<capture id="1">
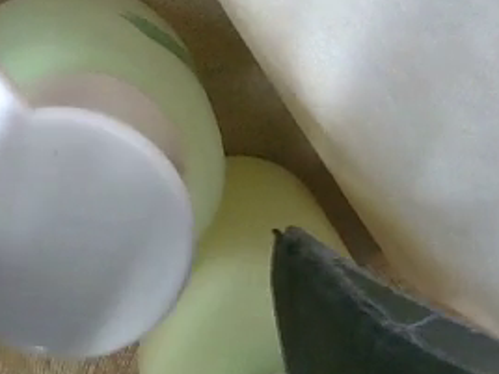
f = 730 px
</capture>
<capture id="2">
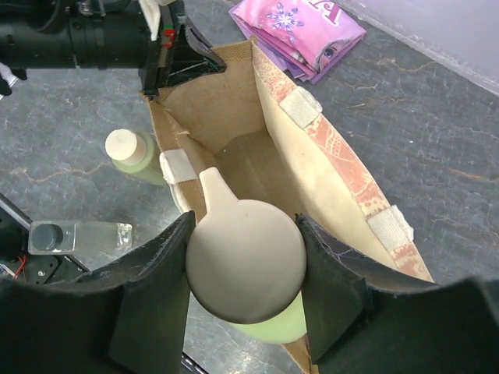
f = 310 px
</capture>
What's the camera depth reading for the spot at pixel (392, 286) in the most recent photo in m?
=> 0.063
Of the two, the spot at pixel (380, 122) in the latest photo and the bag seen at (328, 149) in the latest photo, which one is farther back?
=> spot at pixel (380, 122) in the latest photo
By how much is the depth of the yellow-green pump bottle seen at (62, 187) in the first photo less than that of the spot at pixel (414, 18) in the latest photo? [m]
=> 0.411
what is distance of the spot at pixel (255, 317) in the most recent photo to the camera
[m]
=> 0.113
